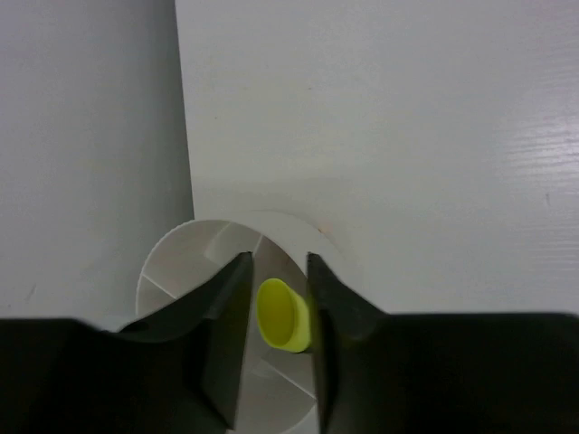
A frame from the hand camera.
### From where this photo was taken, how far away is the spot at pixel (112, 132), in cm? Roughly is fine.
36

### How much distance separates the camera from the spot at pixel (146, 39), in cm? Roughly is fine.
39

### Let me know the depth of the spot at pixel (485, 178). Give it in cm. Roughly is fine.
24

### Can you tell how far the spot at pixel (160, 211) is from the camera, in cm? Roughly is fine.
41

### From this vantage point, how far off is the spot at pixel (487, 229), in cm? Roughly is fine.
24

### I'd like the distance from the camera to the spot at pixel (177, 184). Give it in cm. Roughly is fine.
43

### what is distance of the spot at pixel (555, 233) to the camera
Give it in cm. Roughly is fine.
23

